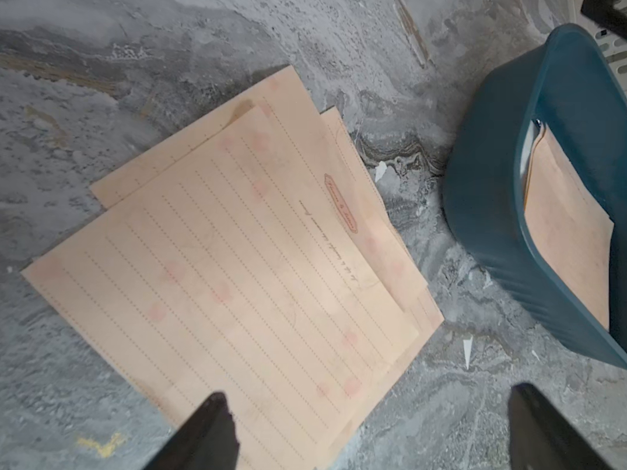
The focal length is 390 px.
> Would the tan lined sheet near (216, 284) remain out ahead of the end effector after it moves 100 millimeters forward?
No
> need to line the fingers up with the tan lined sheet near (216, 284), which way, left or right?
Left, that's it.
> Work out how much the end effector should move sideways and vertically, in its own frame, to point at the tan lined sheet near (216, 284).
Move 68 millimeters left and 27 millimeters down.
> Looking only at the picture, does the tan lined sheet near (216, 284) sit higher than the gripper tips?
Yes.
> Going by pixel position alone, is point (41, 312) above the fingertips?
Yes.
